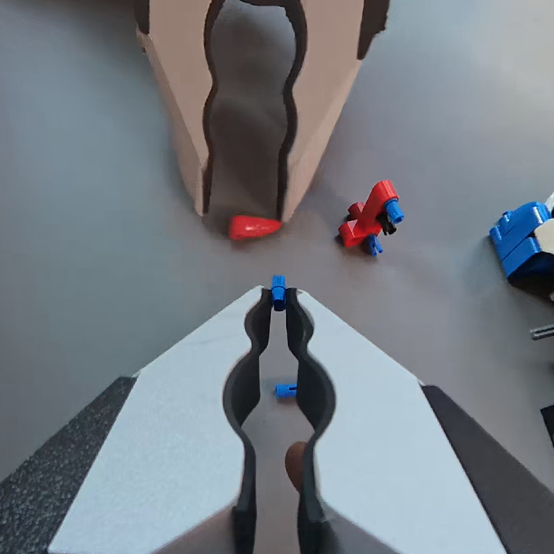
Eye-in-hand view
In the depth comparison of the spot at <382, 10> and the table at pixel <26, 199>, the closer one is the spot at <382, 10>.
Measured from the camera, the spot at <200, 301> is 19 cm away.
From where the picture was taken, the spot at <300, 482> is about 15 cm away.
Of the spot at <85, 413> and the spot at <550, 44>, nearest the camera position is the spot at <85, 413>.
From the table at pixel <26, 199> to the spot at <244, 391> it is 15 cm.
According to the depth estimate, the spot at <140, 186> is 21 cm from the camera.
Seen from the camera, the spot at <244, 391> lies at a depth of 10 cm.
